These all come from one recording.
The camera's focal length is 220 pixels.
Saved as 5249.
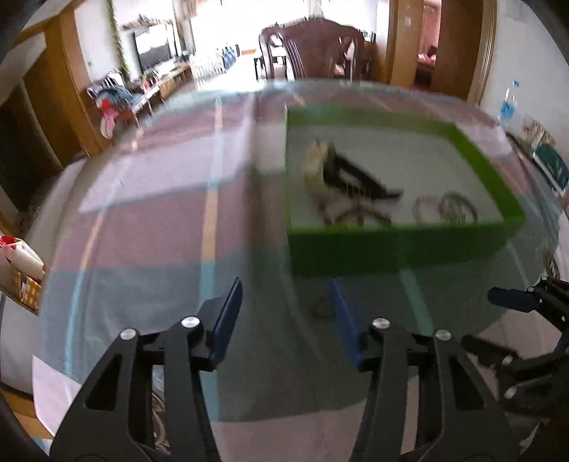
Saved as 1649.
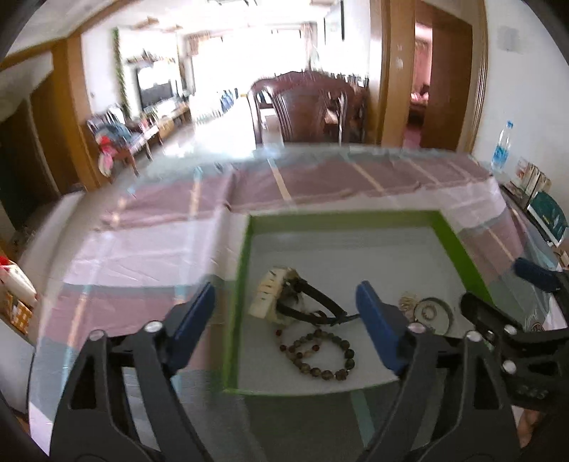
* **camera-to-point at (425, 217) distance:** 0.27 metres
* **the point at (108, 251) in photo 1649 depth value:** 0.31 metres
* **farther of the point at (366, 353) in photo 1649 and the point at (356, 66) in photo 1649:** the point at (356, 66) in photo 1649
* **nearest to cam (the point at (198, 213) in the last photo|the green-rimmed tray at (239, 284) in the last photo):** the green-rimmed tray at (239, 284) in the last photo
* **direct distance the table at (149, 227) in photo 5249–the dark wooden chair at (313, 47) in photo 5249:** 0.91 metres
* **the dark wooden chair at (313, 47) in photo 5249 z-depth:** 0.68 metres
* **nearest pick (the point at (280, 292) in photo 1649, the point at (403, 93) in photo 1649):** the point at (280, 292) in photo 1649
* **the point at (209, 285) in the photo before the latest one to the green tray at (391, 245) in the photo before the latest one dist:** 0.16 metres
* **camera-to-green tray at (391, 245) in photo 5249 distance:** 0.15 metres
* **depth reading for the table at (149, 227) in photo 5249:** 0.24 metres
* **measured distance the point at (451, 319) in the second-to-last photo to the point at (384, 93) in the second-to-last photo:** 0.59 metres
